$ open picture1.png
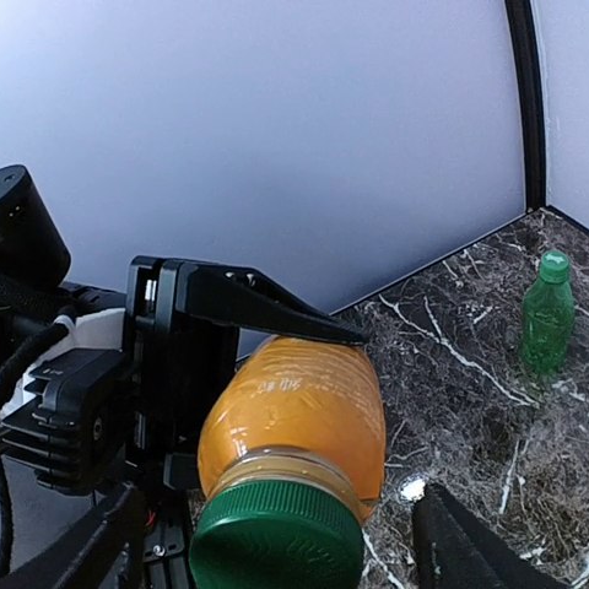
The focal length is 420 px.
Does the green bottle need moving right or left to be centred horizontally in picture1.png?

Left.

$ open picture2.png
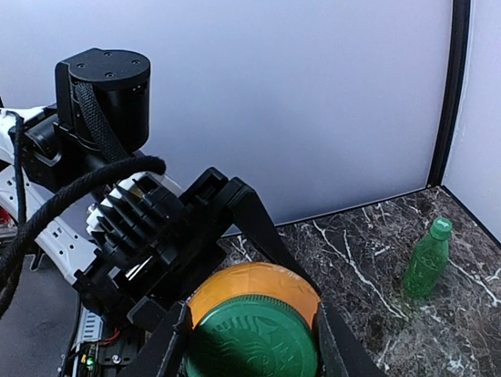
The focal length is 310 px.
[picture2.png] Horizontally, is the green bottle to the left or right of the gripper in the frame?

Right.

